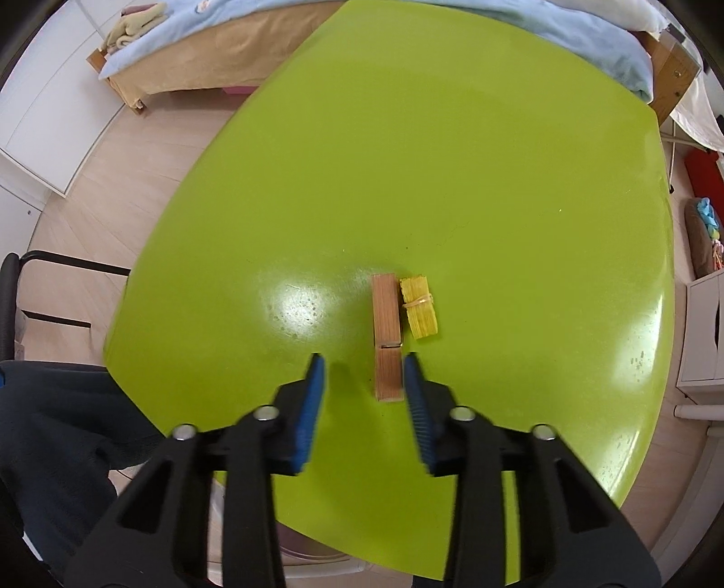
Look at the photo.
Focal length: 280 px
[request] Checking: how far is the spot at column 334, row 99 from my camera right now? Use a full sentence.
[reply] The z-distance from the camera to the spot at column 334, row 99 is 18.4 centimetres.
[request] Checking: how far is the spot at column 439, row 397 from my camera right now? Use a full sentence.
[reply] The z-distance from the camera to the spot at column 439, row 397 is 8.7 centimetres.
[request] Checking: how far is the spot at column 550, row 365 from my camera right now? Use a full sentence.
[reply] The z-distance from the camera to the spot at column 550, row 365 is 12.5 centimetres.
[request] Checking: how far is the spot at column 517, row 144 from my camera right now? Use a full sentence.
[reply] The z-distance from the camera to the spot at column 517, row 144 is 15.8 centimetres.
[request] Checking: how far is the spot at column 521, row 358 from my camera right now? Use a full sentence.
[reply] The z-distance from the camera to the spot at column 521, row 358 is 12.8 centimetres.
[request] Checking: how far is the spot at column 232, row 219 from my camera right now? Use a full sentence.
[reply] The z-distance from the camera to the spot at column 232, row 219 is 16.5 centimetres.
